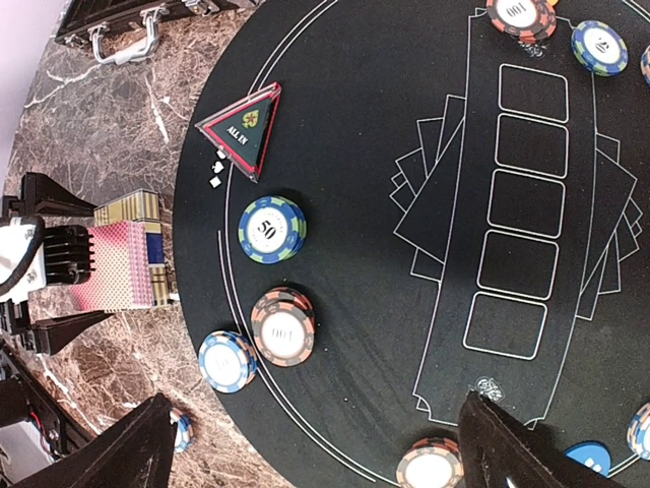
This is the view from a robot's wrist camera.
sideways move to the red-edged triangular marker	5cm left
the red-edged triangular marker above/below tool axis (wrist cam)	6cm up
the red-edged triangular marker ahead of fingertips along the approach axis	18cm
